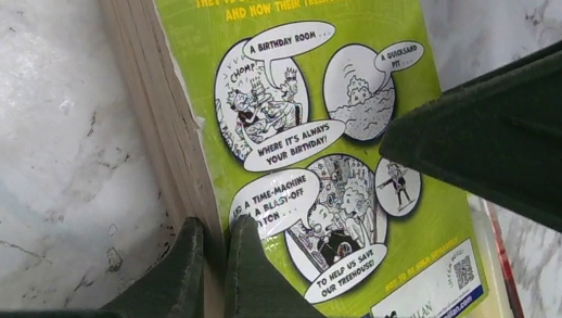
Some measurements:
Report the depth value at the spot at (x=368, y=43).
Around 18.4 centimeters.
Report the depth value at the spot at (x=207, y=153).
Around 13.9 centimeters.
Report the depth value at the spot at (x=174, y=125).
Around 13.9 centimeters.
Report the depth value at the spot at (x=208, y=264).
Around 10.2 centimeters.
